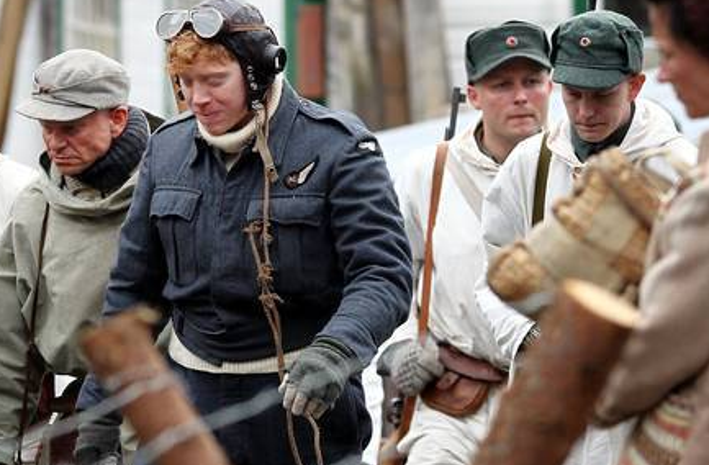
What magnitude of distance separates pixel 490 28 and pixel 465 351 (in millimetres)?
1170

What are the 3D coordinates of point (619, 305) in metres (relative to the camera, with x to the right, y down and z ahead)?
(0.48, 0.13, 7.52)

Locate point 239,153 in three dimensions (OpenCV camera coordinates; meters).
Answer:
(-0.32, -0.22, 11.68)

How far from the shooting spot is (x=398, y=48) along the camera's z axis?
83.3 feet

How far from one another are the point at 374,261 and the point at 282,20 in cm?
1470

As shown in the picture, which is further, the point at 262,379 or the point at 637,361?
the point at 262,379

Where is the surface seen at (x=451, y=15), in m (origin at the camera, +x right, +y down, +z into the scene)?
(0.59, -1.33, 25.54)

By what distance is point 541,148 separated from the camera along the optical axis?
38.9 ft

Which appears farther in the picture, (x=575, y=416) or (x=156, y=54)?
(x=156, y=54)

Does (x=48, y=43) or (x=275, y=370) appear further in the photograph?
(x=48, y=43)

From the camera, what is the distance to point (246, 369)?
1162 cm

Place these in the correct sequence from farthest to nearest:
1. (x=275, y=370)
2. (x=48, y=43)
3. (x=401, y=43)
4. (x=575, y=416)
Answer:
(x=48, y=43)
(x=401, y=43)
(x=275, y=370)
(x=575, y=416)

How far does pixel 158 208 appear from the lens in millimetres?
11816

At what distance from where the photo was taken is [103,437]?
1259 cm

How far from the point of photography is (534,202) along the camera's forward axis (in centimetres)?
1179

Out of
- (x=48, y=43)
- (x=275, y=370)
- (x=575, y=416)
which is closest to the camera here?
(x=575, y=416)

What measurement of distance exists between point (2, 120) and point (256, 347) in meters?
21.5

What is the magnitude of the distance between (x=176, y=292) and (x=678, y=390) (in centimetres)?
392

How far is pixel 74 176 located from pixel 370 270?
2012 mm

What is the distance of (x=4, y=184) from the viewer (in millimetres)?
14153

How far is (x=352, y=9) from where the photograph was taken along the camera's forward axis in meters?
25.5

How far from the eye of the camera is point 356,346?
11.0 metres

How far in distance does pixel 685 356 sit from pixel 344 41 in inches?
705
